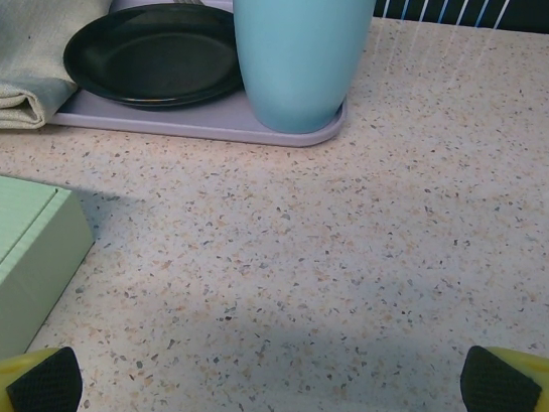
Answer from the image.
**Is it the surface at 374,252 or the surface at 287,102 that's closer to the camera?**
the surface at 374,252

**What's the camera's distance to the folded cloth at pixel 11,36 (inches)?**
roughly 11.2 inches

**Depth estimate for the surface at 239,357, please. I need it in inches.**
roughly 6.7 inches

**How far is the surface at 496,201 located from the surface at 188,27 (inches)?**
roughly 10.8 inches

**Along the viewing direction, how far away is the surface at 496,201 (inches)?**
roughly 9.5 inches

**I need the actual distance from the surface at 295,220 to the folded cloth at pixel 11,36, not the on-screen one. I need it in inches.**
roughly 9.9 inches

**depth from camera for the surface at 136,160
I need it in inches.**
roughly 9.9 inches

**Order the surface at 188,27 and the surface at 295,220 by distance to the camera: which is closest?**
the surface at 295,220

